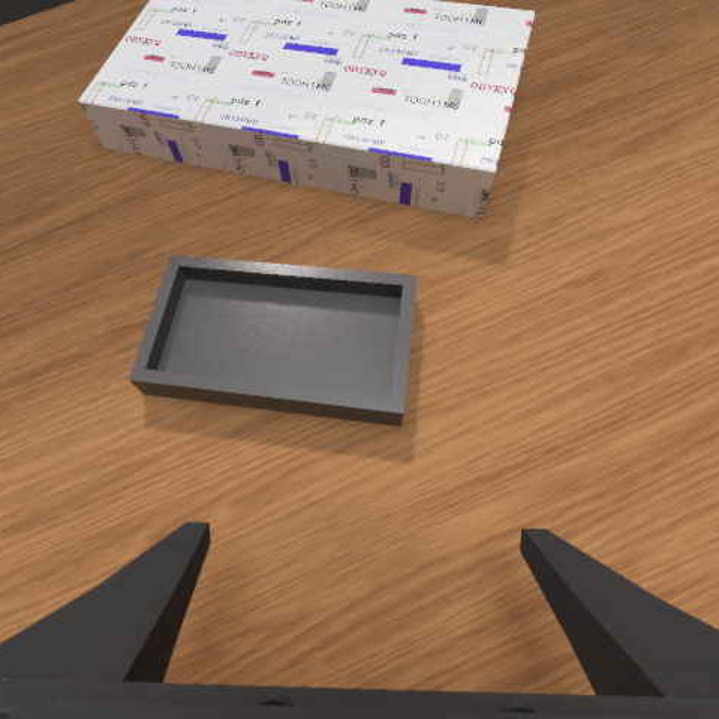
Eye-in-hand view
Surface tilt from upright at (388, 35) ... 90 degrees
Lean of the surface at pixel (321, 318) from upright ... 90 degrees
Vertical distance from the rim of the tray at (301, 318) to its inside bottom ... 10 millimeters
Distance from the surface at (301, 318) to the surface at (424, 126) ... 98 millimeters
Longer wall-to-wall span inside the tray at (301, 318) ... 94 millimeters
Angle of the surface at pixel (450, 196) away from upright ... 0 degrees
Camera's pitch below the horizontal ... 65 degrees
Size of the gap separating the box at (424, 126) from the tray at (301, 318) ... 47 millimeters
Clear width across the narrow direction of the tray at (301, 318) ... 48 millimeters
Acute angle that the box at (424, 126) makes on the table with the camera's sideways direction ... 16 degrees
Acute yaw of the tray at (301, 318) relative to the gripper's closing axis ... 8 degrees
